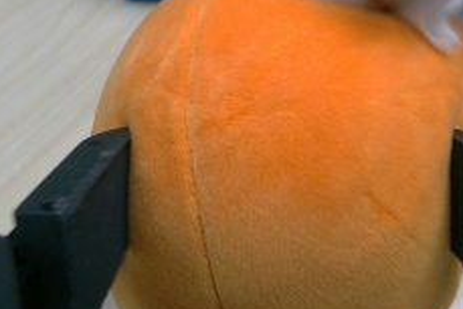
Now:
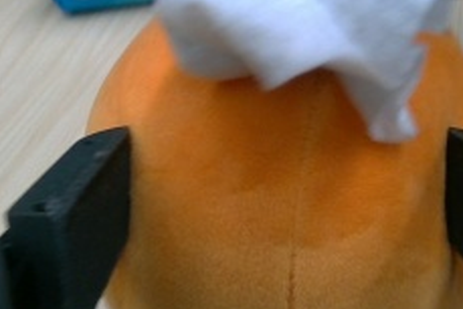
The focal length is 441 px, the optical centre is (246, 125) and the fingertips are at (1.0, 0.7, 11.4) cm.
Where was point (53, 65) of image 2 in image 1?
[112, 43]
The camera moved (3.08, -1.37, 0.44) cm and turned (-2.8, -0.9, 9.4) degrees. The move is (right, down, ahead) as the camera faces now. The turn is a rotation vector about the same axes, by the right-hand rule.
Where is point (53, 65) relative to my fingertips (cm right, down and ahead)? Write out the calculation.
Match in image 1: (112, 43)
Lens distortion: small
Corrected for the turn = (112, 43) rotated by (2.8, 0.9, -9.4) degrees = (105, 44)
Disparity in x = 105 - 53 = 52 px
Pixels from centre = 105 - 246 = -141 px
Depth = (focal length × move right - pixels from centre × move ahead) / disparity = (441 × 3.08 - (-141) × 0.44) / 52 = (1358.28 - (-62.04)) / 52 = 1420.32 / 52 = 27.3 cm
Right of the camera ≈ -12.1 cm
Down from the camera ≈ -3.8 cm
From the fingertips = (right, down, depth) - fingertips = (-12.1, -3.8, 27.3) - (1.0, 0.7, 11.4) = (-13.1, -4.5, 15.9) cm
Between the fingers? no
